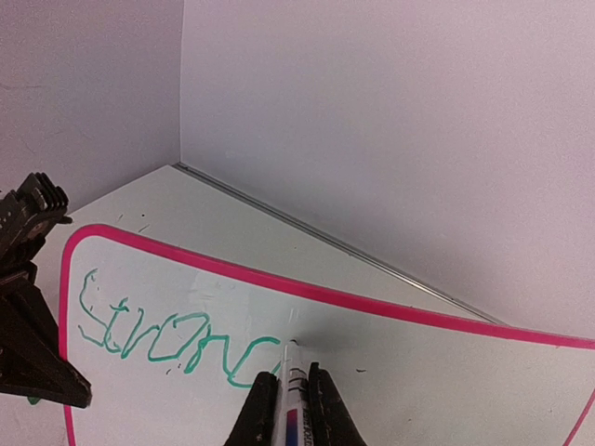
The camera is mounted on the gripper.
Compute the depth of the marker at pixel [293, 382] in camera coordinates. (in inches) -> 3.2 in
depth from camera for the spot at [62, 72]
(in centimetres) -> 42.2 cm
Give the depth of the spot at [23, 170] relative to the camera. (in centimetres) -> 43.0 cm
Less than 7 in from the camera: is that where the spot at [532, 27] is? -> no
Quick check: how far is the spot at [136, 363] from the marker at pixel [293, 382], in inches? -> 4.6 in
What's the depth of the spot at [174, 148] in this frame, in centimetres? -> 76.1 cm
